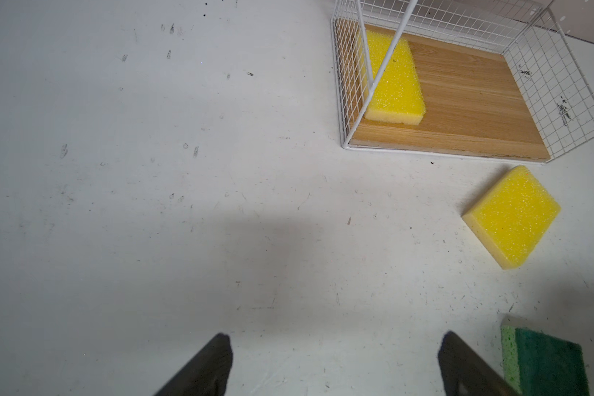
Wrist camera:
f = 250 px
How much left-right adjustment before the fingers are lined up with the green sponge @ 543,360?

Maybe 0.189 m to the right.

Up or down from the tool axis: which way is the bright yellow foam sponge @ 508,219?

In the gripper's own frame, pointing straight at the bright yellow foam sponge @ 508,219 requires the gripper to move down.

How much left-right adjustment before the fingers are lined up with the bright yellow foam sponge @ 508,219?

Maybe 0.197 m to the right.

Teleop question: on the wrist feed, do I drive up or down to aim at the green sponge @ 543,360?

Shift down, then it points at the green sponge @ 543,360.

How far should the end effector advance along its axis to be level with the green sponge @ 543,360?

Still 0.073 m.

